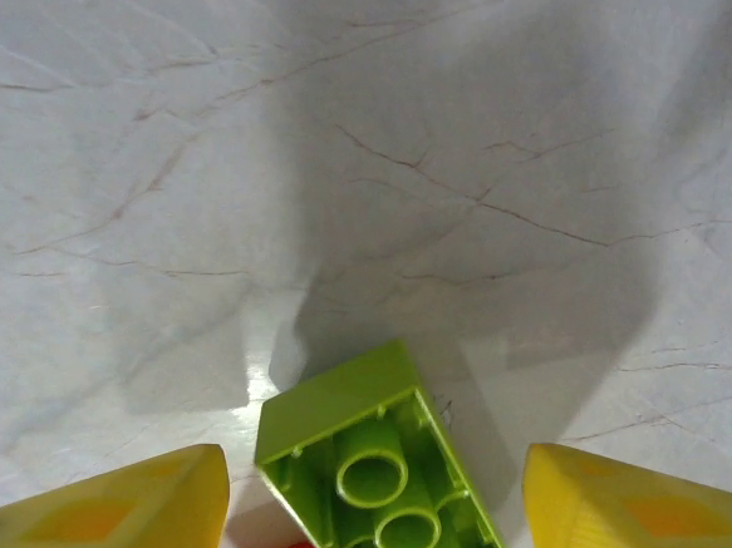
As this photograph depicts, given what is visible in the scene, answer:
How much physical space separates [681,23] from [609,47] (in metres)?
0.014

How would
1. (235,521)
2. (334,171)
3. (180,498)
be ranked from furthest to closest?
1. (235,521)
2. (334,171)
3. (180,498)

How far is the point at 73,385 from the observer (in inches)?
3.96

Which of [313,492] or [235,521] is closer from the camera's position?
[313,492]

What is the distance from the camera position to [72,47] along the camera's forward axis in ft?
0.270

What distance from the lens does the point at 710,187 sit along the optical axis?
10.2cm

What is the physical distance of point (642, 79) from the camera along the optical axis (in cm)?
9.4

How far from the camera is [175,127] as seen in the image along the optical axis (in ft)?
0.288

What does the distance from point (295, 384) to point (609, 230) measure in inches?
2.92

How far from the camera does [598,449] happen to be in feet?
0.397

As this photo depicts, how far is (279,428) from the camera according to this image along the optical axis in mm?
91

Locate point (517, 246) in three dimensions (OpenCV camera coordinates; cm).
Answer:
(3.1, -0.6, 10.2)

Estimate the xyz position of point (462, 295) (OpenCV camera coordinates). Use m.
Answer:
(0.020, 0.005, 0.104)

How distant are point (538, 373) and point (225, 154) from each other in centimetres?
8.2

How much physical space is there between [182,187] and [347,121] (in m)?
0.033

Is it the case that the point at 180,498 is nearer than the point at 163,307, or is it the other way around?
the point at 180,498

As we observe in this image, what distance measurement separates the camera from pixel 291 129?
9.0cm

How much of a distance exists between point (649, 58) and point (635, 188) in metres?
0.025

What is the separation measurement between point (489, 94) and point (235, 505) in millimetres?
105

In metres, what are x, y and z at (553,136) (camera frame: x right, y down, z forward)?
(0.036, -0.027, 0.095)

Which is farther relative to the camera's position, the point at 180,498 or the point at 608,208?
the point at 608,208

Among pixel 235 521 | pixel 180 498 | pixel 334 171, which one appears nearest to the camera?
pixel 180 498

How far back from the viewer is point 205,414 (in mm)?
106
